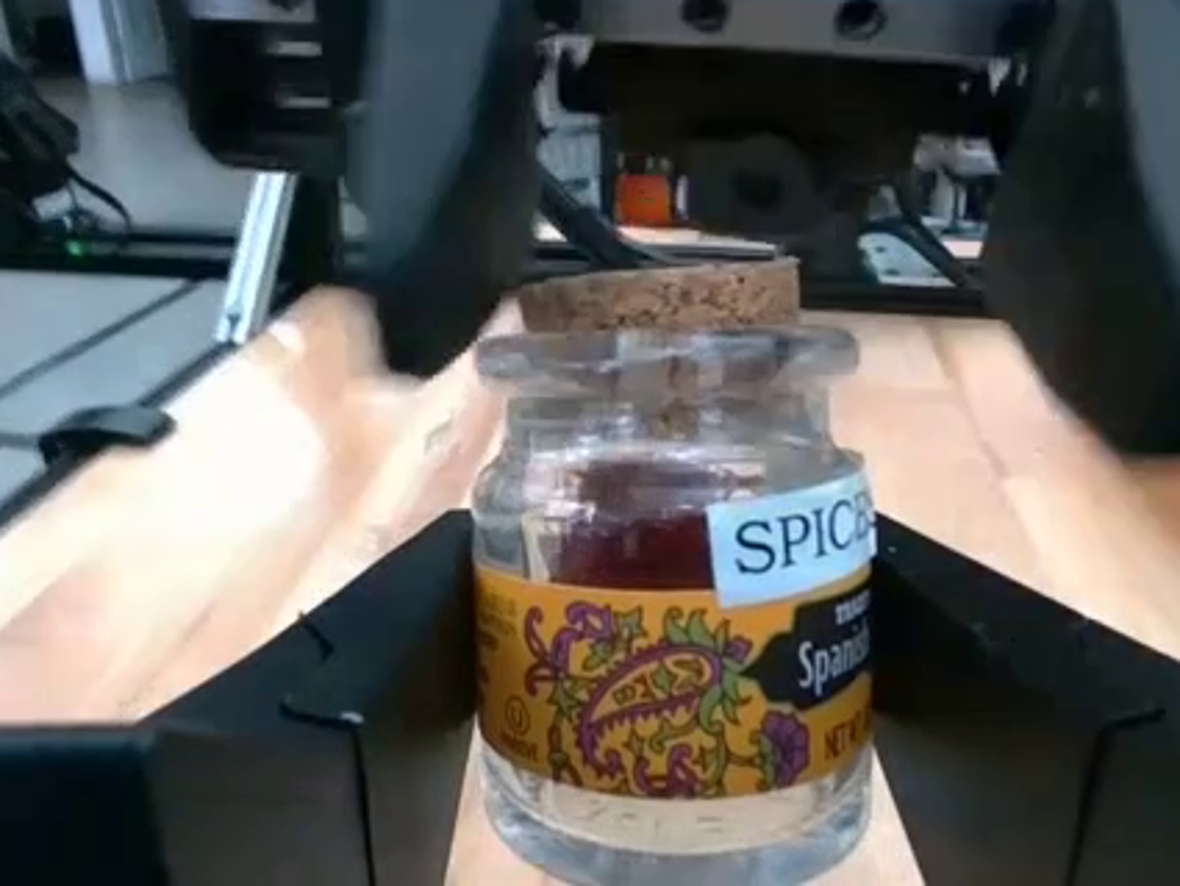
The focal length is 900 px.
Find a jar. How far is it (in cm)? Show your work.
Pixel: (673, 506)
Opposite edges: (479, 613), (867, 603)
Size in the image = √((867 - 479)² + (613 - 603)²) = 388 px
True size ≈ 3.8 cm
Depth = focal length · true size / size in the image = 900 · 3.8 / 388 = 8.8 cm
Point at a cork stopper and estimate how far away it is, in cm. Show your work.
Pixel: (706, 298)
Opposite edges: (523, 311), (797, 290)
Size in the image = √((797 - 523)² + (311 - 290)²) = 275 px
True size ≈ 2.8 cm
Depth = focal length · true size / size in the image = 900 · 2.8 / 275 = 9.2 cm
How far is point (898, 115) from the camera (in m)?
0.13
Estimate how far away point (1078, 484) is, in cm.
39.8
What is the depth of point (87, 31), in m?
4.72
